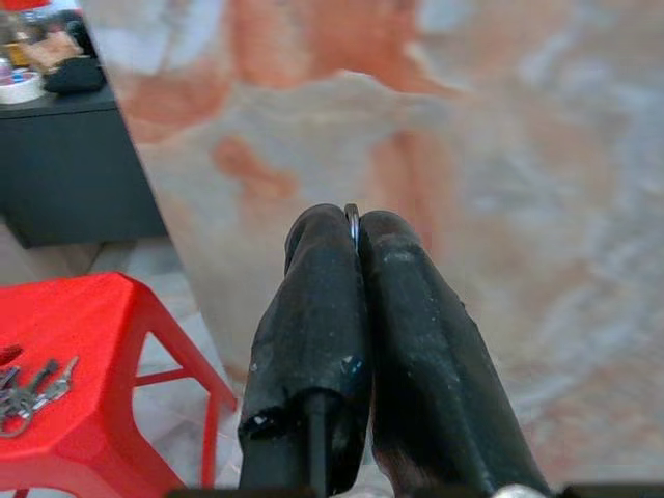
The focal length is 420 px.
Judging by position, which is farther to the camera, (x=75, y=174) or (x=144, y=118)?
(x=75, y=174)

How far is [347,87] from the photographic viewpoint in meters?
0.17

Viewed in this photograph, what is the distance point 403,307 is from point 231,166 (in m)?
0.14

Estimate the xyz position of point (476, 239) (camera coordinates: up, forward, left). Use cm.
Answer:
(0.2, 21.3, -7.6)

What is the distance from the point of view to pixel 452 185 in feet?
0.65

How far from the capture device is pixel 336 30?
0.16 meters

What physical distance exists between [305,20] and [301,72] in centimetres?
1.9

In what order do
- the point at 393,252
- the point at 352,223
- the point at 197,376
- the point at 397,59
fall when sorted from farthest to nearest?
1. the point at 197,376
2. the point at 397,59
3. the point at 352,223
4. the point at 393,252

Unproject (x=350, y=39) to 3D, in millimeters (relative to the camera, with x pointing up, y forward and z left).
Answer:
(79, 161, -8)

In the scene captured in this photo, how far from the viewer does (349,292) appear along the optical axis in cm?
6.2

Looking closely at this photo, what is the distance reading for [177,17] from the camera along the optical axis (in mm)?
156

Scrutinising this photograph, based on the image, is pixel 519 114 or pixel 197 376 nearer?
pixel 519 114

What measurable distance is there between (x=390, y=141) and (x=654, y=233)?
15.1 centimetres

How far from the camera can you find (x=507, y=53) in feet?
0.54

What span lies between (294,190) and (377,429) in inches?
5.67

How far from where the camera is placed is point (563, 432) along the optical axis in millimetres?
310

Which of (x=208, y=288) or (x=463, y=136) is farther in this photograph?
(x=208, y=288)

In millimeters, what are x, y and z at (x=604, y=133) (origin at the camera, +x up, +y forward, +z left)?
(49, 185, -124)

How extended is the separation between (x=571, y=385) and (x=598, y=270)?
0.10 m

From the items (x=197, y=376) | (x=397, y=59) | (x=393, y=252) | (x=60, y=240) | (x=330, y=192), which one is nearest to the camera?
(x=393, y=252)

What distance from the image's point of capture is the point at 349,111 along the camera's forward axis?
17.6 cm

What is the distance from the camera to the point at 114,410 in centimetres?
46.5

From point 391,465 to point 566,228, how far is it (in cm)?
19.2
